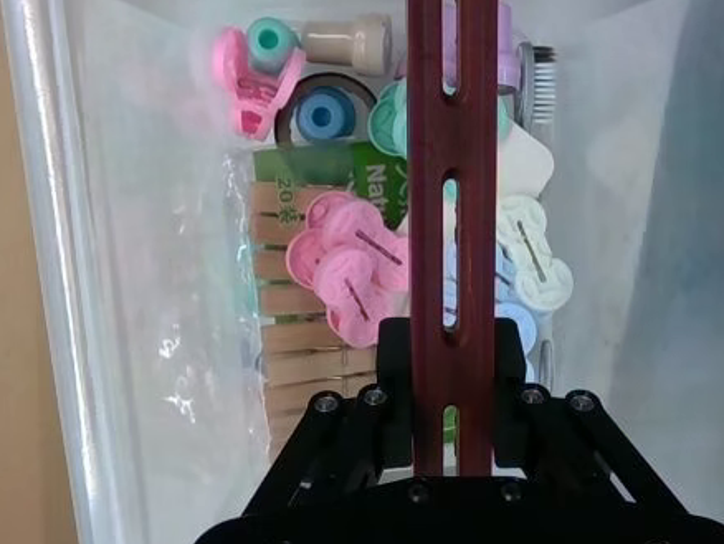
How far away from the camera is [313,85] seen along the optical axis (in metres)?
0.289

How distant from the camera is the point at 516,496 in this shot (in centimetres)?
11.9

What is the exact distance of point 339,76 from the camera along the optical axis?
0.289 metres

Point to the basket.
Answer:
(60,288)

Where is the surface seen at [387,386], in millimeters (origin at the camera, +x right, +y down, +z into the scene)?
(6, 27, 156)

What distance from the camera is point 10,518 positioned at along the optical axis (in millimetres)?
433

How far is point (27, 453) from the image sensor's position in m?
0.423

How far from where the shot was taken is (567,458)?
0.450 feet

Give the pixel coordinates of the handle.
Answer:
[452, 73]

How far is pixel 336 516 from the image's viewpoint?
118 mm

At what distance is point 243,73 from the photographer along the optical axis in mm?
290

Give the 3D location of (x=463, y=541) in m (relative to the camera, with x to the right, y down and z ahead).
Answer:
(0.018, 0.047, 0.112)

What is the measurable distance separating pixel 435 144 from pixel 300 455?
0.075 meters
